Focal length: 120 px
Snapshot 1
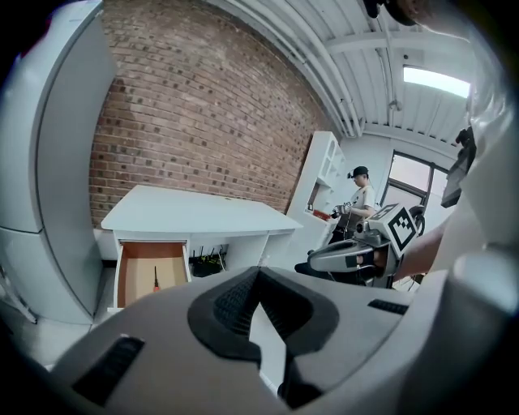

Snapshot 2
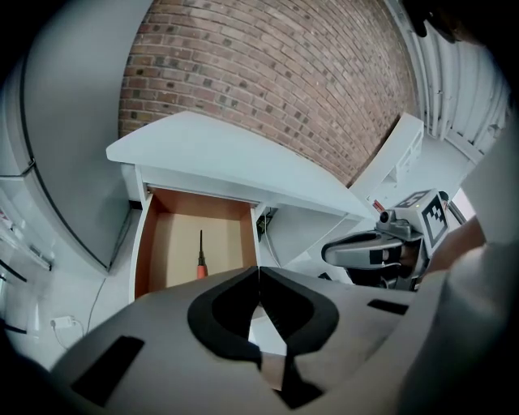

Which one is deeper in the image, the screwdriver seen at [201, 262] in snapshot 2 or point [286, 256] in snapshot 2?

Probably point [286, 256] in snapshot 2.

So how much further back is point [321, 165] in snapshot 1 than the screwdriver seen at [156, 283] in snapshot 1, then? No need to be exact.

Roughly 1.1 meters farther from the camera.

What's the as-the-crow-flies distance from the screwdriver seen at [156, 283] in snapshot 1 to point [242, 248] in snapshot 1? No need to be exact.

My estimate is 0.7 meters.

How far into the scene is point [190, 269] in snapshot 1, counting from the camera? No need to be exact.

Close to 1.0 meters.

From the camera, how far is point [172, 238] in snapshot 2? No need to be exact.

I'd estimate 0.3 meters.

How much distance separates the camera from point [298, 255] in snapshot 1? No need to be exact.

It's 1.6 meters away.

